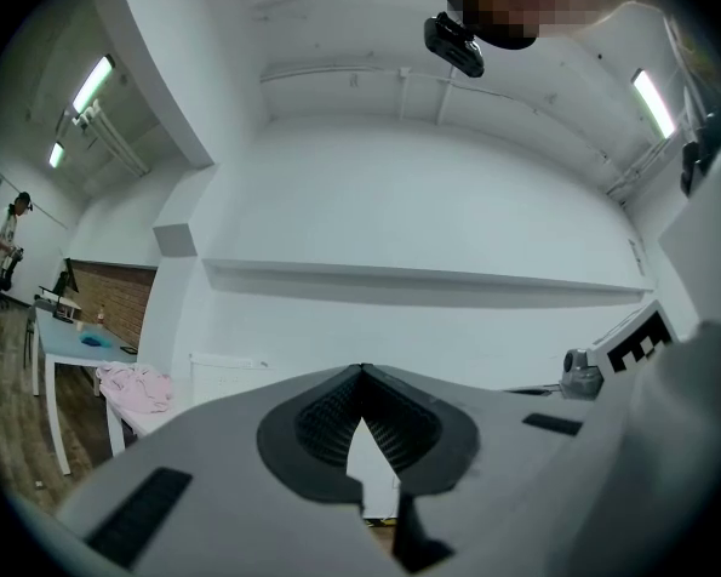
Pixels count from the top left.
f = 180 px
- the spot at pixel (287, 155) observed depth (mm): 1111
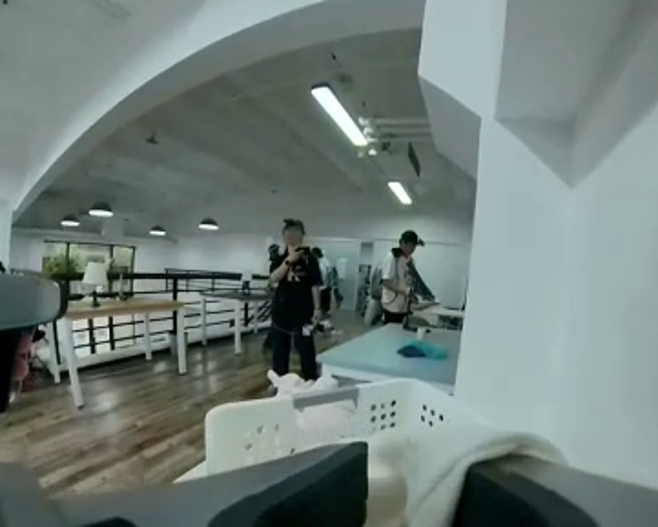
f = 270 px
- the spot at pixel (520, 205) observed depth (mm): 448
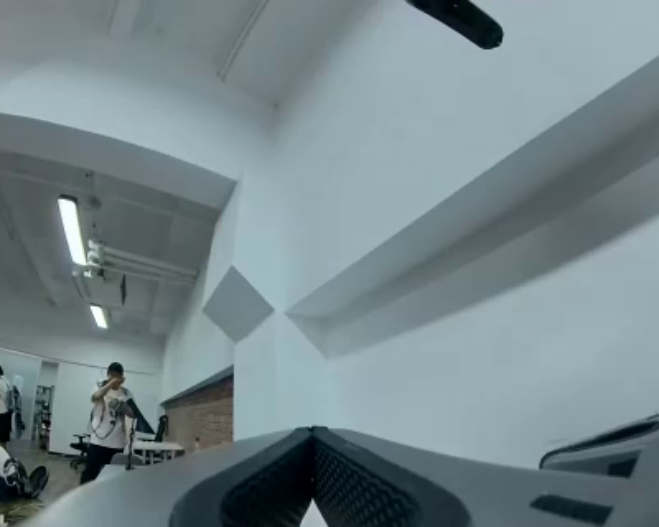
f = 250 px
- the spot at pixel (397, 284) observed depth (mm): 659
